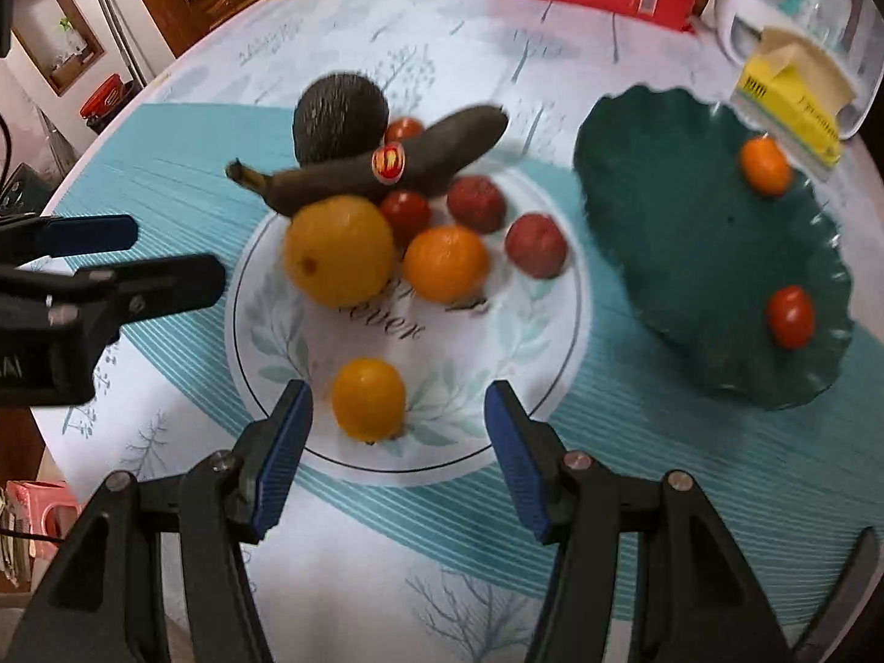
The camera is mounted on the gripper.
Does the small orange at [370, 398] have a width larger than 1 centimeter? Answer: Yes
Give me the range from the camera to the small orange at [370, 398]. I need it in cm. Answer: Roughly 14.3 centimeters from the viewpoint.
